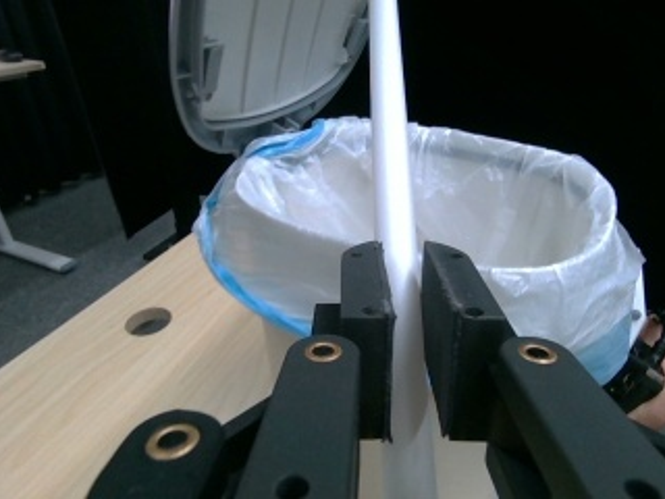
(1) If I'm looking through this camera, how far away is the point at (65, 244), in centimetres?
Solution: I'd say 184.7cm.
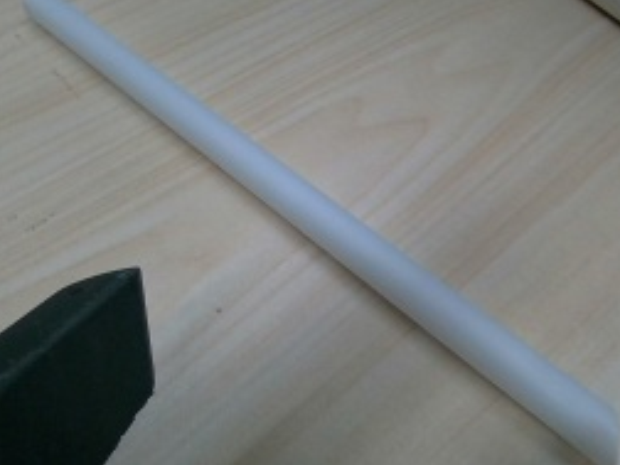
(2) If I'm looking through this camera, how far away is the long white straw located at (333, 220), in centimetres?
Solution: I'd say 14.2cm.
